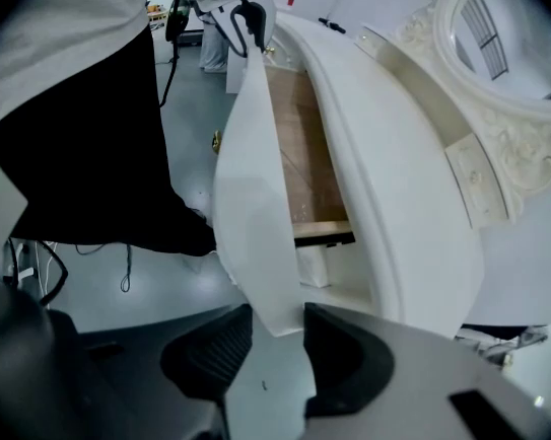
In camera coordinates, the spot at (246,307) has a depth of 0.089 meters.
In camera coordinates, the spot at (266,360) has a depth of 0.636 meters.
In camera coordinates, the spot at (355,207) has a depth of 0.101 meters.
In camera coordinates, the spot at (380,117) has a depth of 0.133 meters.
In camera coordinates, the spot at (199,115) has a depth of 0.979 meters.
